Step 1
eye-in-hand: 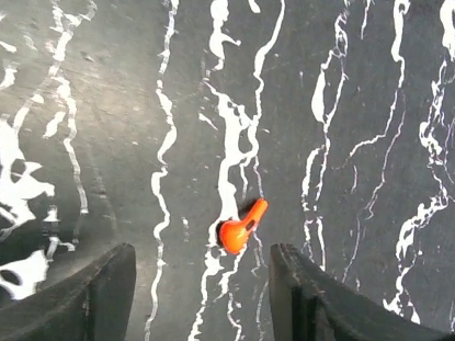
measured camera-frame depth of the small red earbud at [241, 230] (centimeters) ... 21.6
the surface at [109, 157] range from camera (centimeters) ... 18.6
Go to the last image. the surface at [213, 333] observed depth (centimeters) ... 22.2
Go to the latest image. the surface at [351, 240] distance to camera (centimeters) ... 27.0
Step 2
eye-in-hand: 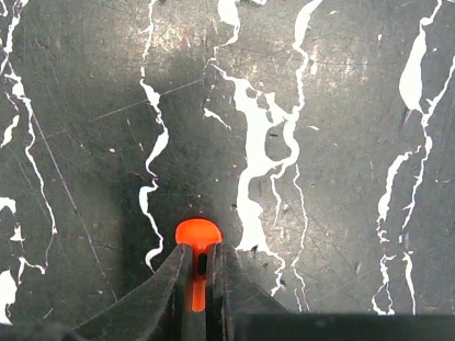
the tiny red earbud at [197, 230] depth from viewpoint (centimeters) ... 15.1
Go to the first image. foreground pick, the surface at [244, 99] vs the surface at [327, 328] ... surface at [327, 328]
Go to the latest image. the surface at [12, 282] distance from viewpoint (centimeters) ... 15.6
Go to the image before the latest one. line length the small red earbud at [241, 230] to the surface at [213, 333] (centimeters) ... 5.8
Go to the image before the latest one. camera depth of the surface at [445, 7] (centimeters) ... 29.6
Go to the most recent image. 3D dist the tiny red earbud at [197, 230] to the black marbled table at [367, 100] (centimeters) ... 7.6
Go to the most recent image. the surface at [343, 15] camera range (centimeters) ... 15.0
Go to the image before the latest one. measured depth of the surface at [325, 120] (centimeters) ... 24.9
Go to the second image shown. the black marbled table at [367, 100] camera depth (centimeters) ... 15.6
